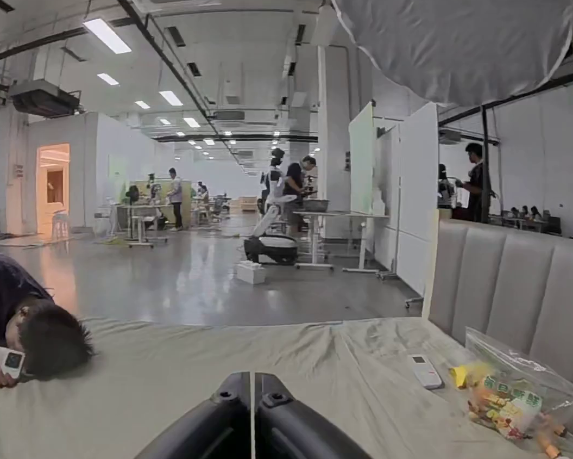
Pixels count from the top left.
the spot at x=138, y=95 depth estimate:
6.89 metres.
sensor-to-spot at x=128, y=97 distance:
6.82 metres.
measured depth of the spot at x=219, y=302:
2.65 metres.
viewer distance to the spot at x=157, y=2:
2.81 metres.
